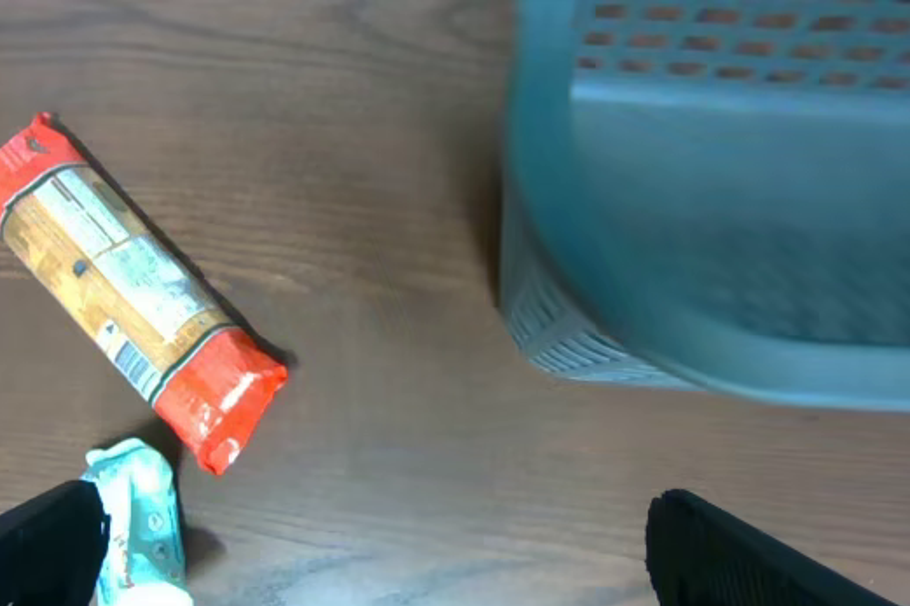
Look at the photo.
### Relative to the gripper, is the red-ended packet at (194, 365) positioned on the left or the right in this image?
left

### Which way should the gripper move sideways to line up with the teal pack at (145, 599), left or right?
left

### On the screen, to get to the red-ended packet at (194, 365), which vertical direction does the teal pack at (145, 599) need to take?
up

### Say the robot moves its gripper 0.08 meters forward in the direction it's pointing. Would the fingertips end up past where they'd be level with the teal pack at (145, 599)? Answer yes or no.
no

